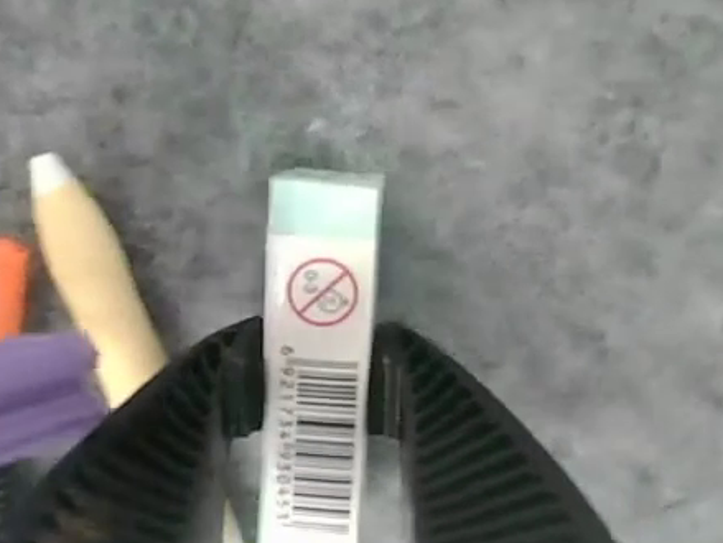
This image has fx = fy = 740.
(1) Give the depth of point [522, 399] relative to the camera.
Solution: about 0.129 meters
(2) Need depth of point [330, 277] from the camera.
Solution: about 0.112 meters
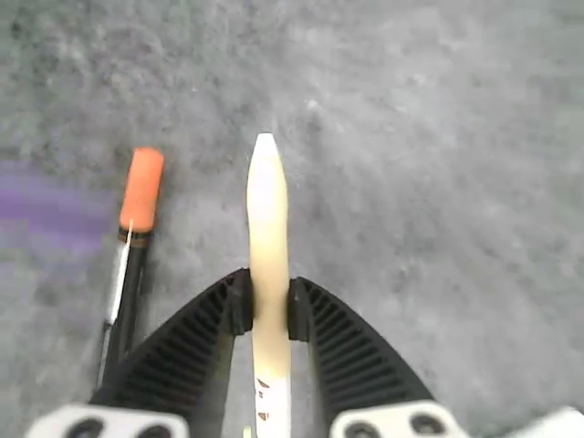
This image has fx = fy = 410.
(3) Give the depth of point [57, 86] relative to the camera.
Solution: about 0.140 meters
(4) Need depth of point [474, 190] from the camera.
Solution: about 0.146 meters
